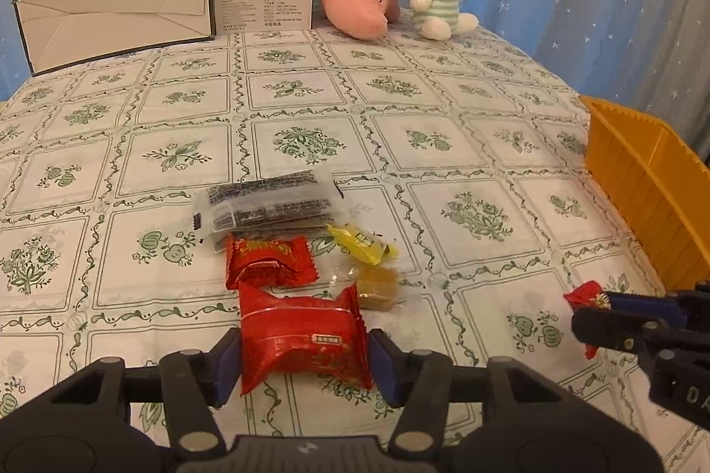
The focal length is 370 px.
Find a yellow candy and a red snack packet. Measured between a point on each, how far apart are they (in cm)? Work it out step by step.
Yellow candy: pixel (364, 246), depth ≈ 18.6 cm
Red snack packet: pixel (262, 263), depth ≈ 17.9 cm
Offset across the image ≈ 5.1 cm
Depth offset = 18.6 - 17.9 = 0.7 cm
Distance = sqrt(offset across the image^2 + depth offset^2) = sqrt(5.1^2 + 0.7^2) = 5.1 cm
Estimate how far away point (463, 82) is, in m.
0.363
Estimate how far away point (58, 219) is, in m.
0.213
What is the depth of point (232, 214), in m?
0.194
